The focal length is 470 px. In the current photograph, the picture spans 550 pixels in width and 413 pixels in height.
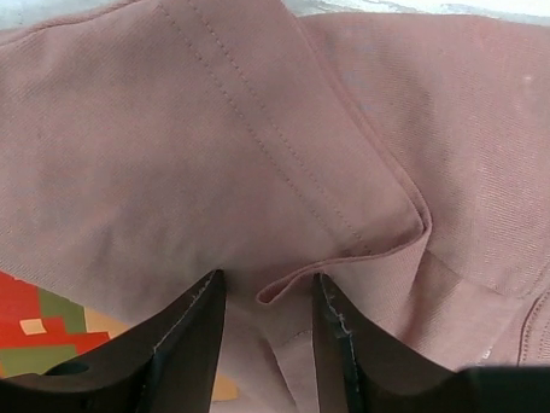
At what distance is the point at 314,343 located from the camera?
0.142m

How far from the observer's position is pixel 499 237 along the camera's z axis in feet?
0.441

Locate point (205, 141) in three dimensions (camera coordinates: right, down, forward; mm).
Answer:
(-19, -17, 130)

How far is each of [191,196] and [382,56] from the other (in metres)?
0.066

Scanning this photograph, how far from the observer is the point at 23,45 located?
0.378ft

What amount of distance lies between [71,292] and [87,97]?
0.188ft

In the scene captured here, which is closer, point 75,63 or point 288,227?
point 75,63

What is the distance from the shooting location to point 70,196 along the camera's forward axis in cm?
12.9

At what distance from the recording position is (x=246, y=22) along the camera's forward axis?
0.395ft

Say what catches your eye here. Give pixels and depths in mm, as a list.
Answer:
- cloth (299, 178): 134 mm

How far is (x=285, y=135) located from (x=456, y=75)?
2.00 inches

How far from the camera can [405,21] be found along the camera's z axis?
0.132 m

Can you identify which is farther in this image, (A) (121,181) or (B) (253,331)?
(B) (253,331)

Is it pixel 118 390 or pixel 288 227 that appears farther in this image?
pixel 288 227

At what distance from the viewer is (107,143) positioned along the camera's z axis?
0.127 m

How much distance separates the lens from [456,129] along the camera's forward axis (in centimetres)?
13.2

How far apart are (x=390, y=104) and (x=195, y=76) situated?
0.054 metres

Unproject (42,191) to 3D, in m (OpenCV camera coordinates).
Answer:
(-0.062, -0.004, 0.127)
